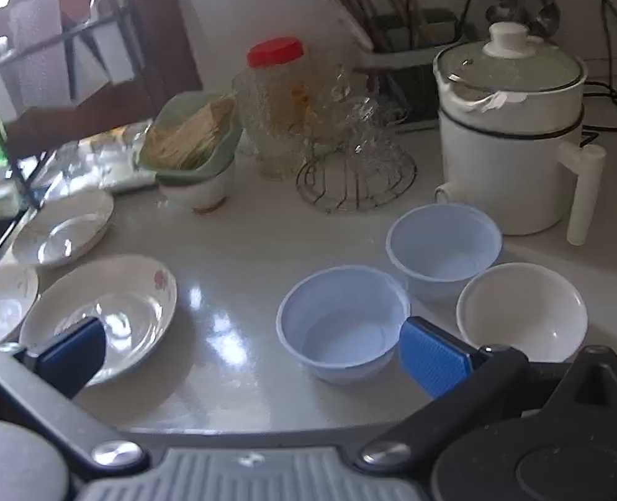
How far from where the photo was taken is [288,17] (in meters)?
0.691

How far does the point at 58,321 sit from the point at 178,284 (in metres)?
0.159

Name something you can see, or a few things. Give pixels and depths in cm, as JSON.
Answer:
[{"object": "tabletop", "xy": [221, 318], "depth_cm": 48.8}]

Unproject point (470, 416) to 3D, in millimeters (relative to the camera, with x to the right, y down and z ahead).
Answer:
(27, 28, 70)

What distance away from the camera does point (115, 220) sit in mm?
680

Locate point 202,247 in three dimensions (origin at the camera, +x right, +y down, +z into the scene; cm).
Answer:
(-13.8, -0.3, 59.2)

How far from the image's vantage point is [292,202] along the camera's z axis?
62.9cm

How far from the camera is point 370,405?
1.251 ft

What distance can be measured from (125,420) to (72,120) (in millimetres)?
531

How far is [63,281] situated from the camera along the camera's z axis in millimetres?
523

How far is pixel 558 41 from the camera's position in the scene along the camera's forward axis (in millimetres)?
705

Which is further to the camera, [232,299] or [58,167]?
[58,167]

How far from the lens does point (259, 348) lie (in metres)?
0.450

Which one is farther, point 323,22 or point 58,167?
point 58,167

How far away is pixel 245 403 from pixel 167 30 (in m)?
0.579

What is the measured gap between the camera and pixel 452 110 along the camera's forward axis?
0.452 meters

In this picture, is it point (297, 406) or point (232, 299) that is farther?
point (232, 299)

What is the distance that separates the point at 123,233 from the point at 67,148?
240 mm
